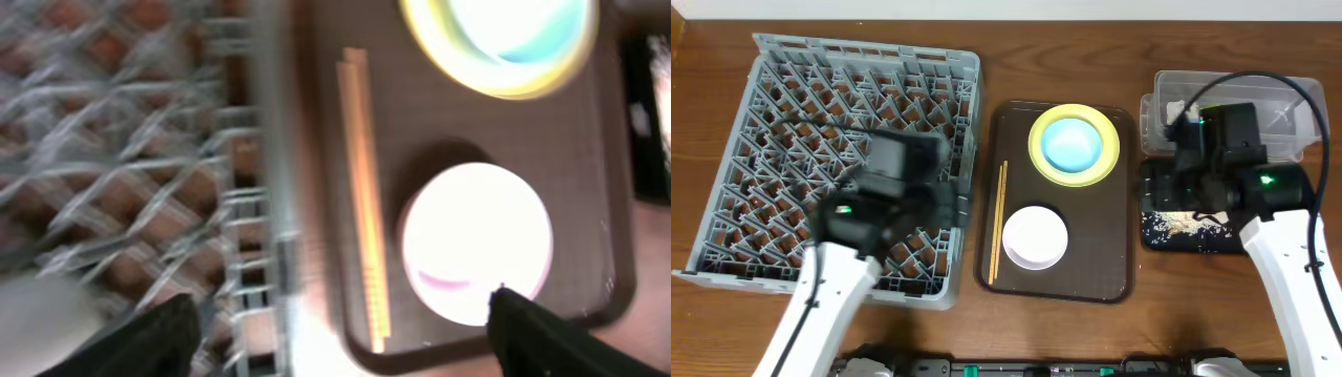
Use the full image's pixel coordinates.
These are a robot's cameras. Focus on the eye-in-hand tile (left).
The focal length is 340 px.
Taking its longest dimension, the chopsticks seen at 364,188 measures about 26 cm.
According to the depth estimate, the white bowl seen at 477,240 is 30 cm from the camera.
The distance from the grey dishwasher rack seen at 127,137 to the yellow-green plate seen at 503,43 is 32 cm.
